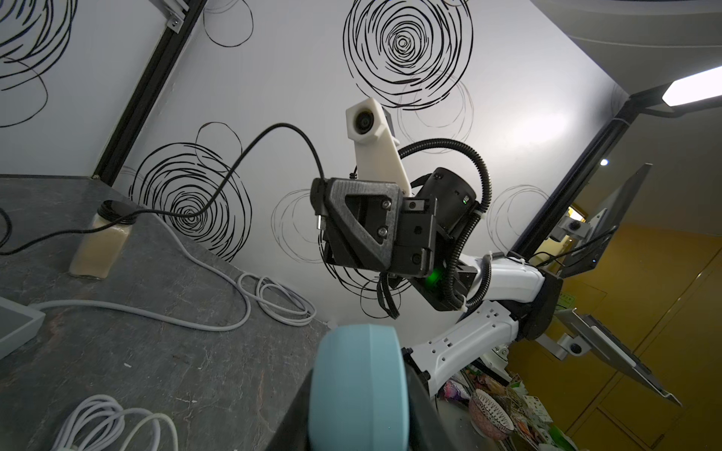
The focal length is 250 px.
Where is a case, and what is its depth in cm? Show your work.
Position in the image: (360, 389)
Edges: (310, 387), (407, 387)
Size in the image = 407 - 310 = 97 px
Physical size ≈ 2.6 cm
Distance from the camera = focal length · physical size / size in the image = 250 · 2.6 / 97 = 6.7 cm
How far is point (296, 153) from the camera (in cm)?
65.5
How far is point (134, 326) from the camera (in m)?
0.352
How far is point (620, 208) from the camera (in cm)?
51.8
